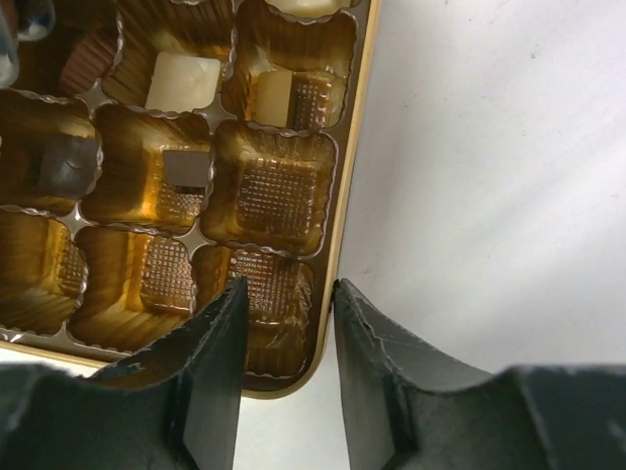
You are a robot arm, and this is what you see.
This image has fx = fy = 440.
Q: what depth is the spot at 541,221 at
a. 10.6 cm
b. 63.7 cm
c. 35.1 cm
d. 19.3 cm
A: d
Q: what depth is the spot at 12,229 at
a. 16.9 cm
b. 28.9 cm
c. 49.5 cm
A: a
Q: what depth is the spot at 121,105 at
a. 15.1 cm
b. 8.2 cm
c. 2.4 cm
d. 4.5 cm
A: a
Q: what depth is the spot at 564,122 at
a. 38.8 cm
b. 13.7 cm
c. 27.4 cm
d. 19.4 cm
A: d
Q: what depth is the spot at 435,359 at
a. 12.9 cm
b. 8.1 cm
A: b
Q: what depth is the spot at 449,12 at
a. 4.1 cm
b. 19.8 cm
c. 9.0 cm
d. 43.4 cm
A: b
